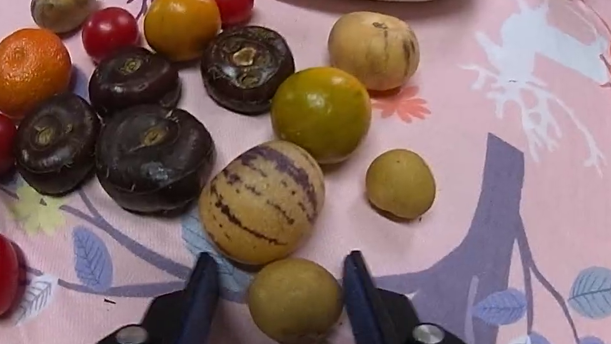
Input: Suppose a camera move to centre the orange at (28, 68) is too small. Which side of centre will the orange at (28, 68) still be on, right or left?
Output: left
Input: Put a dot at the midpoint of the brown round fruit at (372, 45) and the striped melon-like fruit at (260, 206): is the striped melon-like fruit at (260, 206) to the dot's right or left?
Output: left
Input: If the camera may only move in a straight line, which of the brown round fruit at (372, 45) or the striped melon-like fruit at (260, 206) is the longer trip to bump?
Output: the brown round fruit
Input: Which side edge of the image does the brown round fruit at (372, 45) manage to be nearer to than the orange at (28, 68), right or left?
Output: right
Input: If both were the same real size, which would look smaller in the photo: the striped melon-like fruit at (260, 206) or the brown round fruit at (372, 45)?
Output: the brown round fruit
